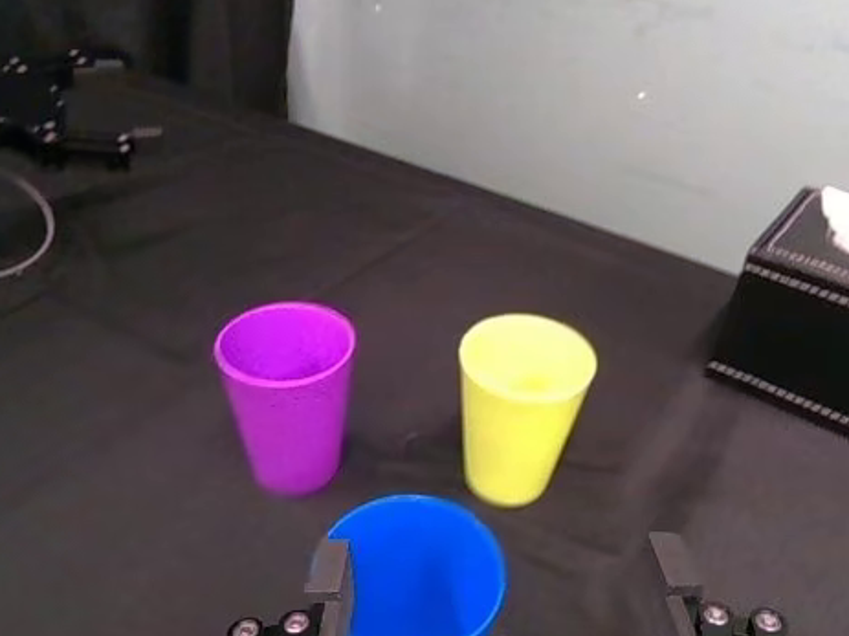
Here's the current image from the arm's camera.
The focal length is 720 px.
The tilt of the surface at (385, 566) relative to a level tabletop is 85 deg.
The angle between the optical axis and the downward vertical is 55 deg.
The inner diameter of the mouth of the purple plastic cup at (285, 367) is 2.3 in.
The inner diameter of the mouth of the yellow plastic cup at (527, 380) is 2.3 in.
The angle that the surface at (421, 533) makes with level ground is 83 deg.
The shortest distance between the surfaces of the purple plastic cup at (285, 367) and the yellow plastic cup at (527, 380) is 1.9 in.
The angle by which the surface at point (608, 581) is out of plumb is 90 deg.
